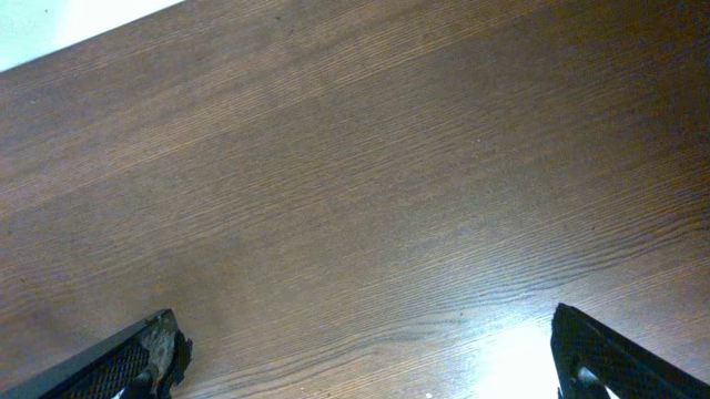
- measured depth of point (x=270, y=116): 38 centimeters.
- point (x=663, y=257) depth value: 37 centimeters.
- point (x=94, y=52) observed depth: 39 centimeters.
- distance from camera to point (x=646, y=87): 37 centimeters.
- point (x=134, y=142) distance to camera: 39 centimeters.
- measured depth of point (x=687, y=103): 37 centimeters.
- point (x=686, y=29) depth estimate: 37 centimeters.
